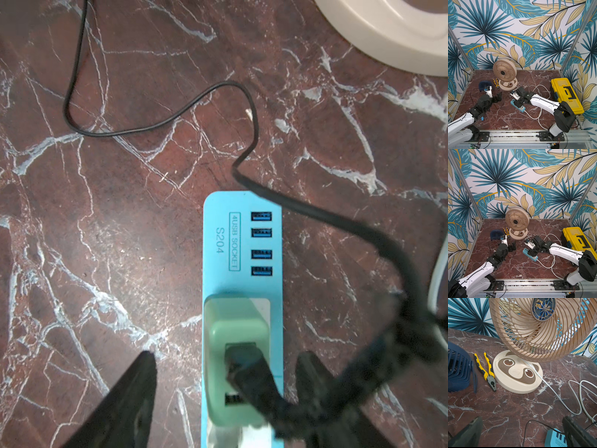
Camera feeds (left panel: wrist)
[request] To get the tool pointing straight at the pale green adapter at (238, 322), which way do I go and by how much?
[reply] right: 0.2 inches, then up: 0.0 inches
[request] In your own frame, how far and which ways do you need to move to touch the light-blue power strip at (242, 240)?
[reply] right: 0.4 inches, then up: 0.3 inches, then forward: 2.8 inches
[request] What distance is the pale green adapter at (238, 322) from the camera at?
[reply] 4.4 inches
